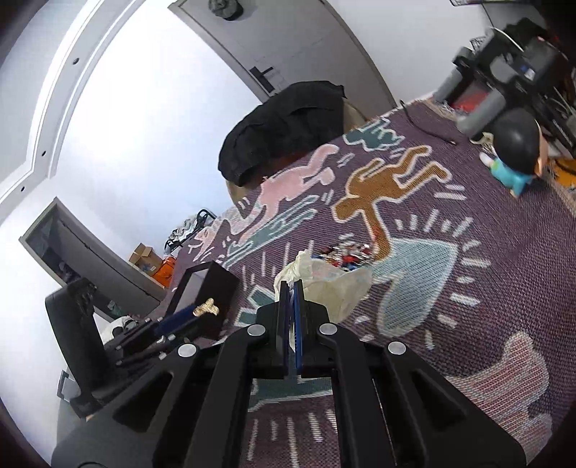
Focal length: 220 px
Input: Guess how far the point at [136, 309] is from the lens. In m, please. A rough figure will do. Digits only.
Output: 2.7
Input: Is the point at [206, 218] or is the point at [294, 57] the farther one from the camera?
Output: point at [206, 218]
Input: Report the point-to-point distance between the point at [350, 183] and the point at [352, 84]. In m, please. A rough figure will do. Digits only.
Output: 1.5
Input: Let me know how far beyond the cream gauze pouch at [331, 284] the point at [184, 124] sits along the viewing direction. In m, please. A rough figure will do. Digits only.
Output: 1.3
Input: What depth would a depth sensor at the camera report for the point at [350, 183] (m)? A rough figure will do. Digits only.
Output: 0.3
